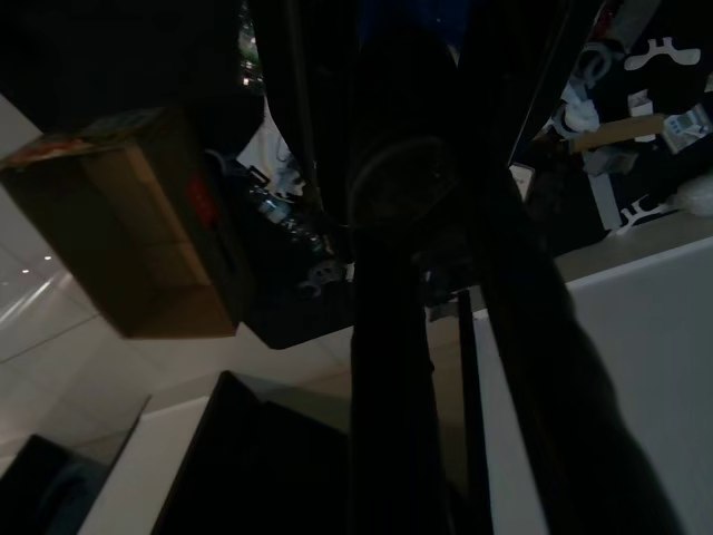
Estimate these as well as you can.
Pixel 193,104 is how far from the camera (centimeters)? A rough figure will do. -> 69 centimeters
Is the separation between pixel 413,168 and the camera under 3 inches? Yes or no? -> yes
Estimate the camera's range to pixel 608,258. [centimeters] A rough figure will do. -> 75 centimeters
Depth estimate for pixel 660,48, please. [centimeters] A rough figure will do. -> 56 centimeters
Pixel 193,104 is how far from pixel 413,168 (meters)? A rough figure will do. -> 0.72 meters
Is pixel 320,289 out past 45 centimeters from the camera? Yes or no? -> yes
